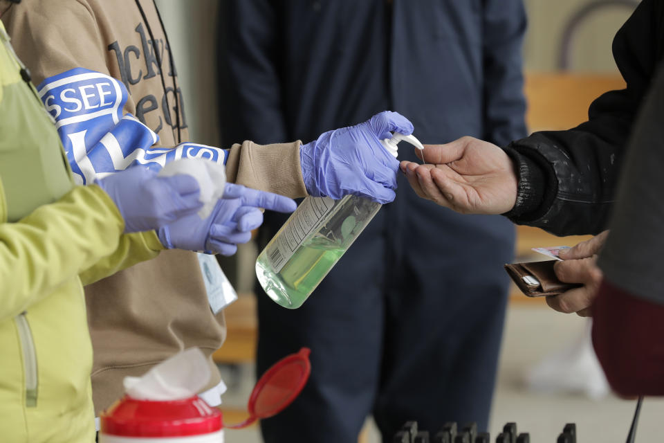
**check: width of the plastic spray bottle at <315, 241> < 20 cm?**
yep

**Which lies at the greater depth: the plastic spray bottle at <315, 241> or the crumpled white tissue at <171, 378>?**
the plastic spray bottle

**How long is the red plastic lid at <200, 412>?**
approx. 18.8 cm

**what's the real distance the crumpled white tissue at <171, 378> to the plastic spray bottle at <315, 241>**
approx. 36.8 cm

**Which of the red plastic lid at <200, 412> or the purple latex glove at <225, 221> is the shorter distance from the camera?**
the red plastic lid

**How long is the plastic spray bottle at <315, 241> at its longest point?**
approx. 26.1 cm

